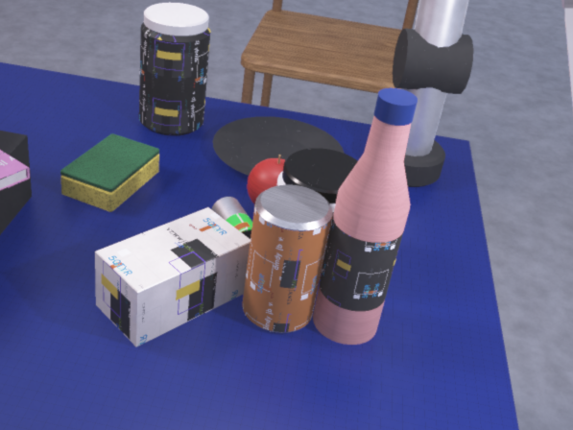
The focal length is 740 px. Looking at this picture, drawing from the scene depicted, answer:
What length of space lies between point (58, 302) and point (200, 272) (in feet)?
0.45

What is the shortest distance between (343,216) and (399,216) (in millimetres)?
45

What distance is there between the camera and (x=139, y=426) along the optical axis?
56.2 cm

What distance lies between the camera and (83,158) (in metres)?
0.81

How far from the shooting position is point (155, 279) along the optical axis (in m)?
0.61

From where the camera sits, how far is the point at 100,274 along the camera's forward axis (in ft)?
2.09

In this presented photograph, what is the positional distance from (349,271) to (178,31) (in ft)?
1.30

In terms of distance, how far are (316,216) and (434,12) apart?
0.33 meters

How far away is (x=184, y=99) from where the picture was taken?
2.985 feet

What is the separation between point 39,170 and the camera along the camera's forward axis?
83.5 centimetres

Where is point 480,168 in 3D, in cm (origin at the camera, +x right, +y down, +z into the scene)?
(64.0, -15.4, 248.3)

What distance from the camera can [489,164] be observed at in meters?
2.51

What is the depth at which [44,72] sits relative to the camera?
1.05m

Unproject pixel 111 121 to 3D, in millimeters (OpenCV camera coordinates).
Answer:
(-229, -123, 952)

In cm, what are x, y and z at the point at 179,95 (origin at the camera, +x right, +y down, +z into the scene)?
(-13.2, -14.8, 90.4)

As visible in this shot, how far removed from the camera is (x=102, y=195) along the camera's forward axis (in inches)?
30.53
